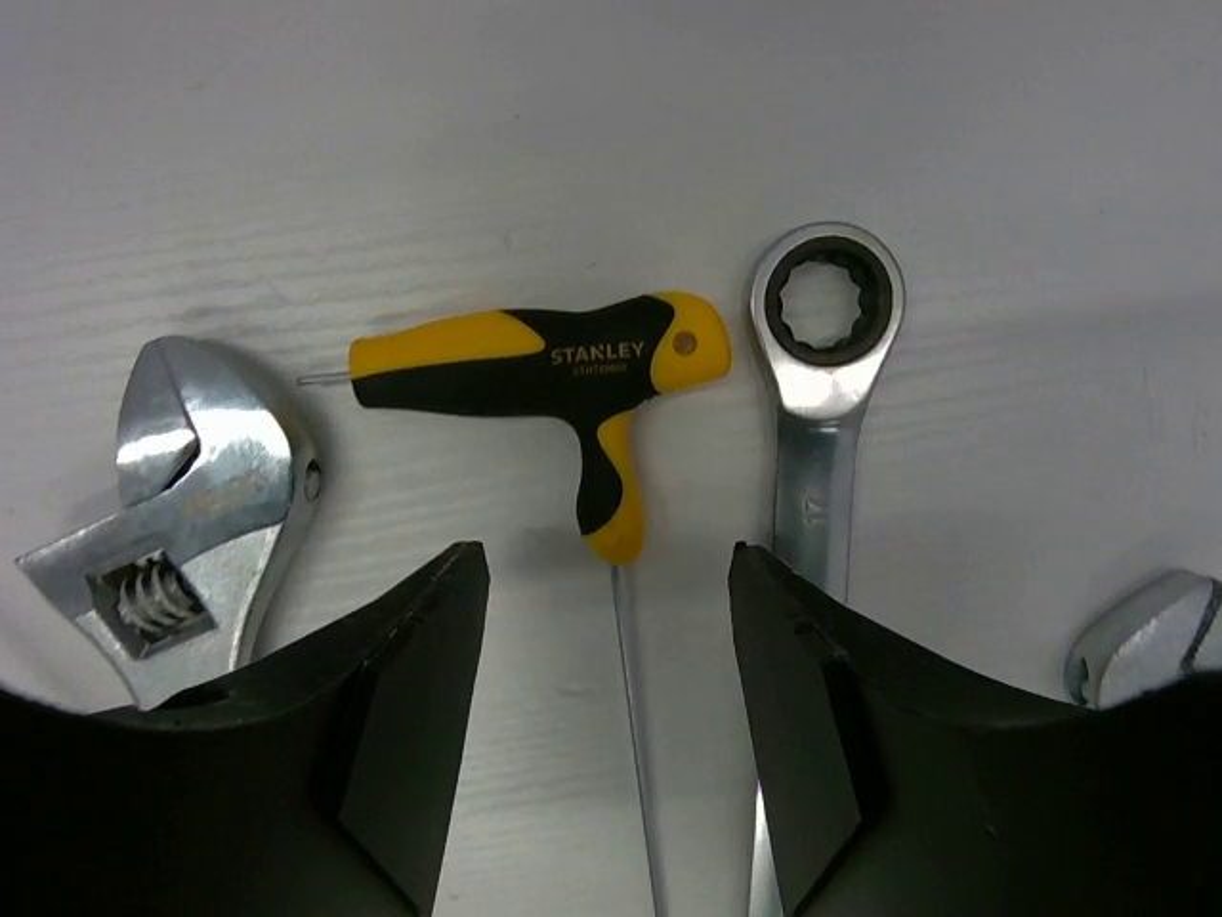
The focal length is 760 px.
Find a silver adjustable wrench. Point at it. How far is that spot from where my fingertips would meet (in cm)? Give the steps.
Where the fingertips would meet: pixel (604, 561), depth ≈ 14.9 cm
Silver adjustable wrench: pixel (191, 516), depth ≈ 15.7 cm
Forward = object depth - fingertip depth = 15.7 - 14.9 = 0.8 cm
Right of the fingertips ≈ -8.6 cm
Down from the fingertips ≈ -0.8 cm
Straight-line distance = √(forward² + right² + down²) = √(0.8² + (-8.6)² + (-0.8)²) = 8.7 cm
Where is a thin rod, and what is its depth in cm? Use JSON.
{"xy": [638, 757], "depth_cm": 17.4}
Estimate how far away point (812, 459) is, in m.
0.162
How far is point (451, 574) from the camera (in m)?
0.123
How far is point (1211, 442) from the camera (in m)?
0.163
